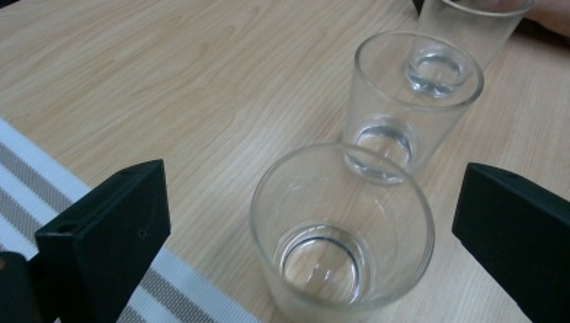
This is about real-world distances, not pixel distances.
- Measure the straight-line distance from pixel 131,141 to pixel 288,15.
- 0.233 meters.
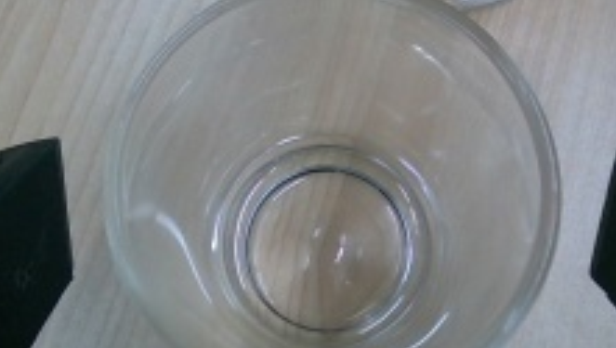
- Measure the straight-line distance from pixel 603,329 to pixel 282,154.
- 0.101 meters.
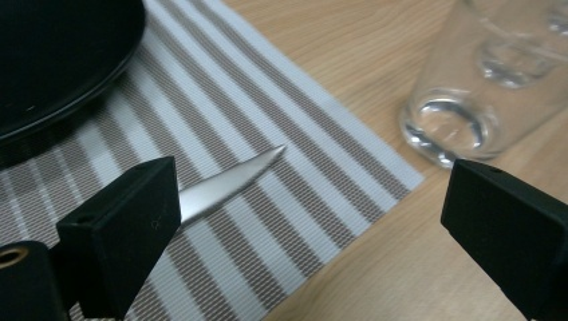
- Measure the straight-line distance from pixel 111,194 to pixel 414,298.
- 0.135 meters.
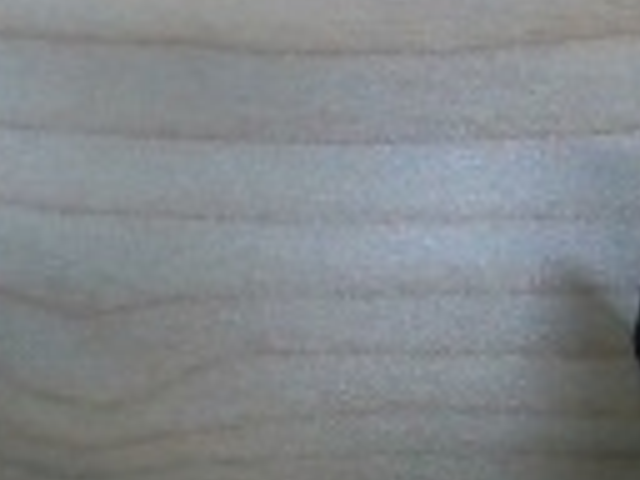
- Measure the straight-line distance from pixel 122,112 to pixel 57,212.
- 0.013 meters.
